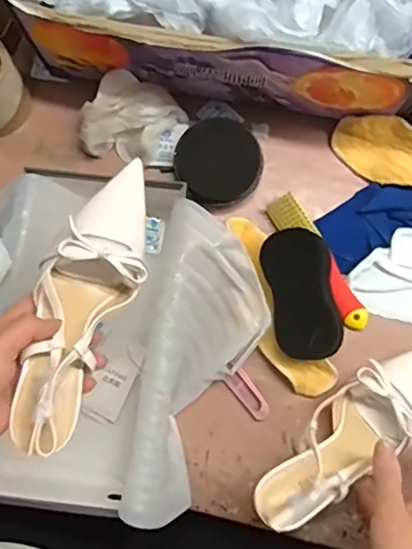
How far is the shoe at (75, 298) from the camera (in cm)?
44.2
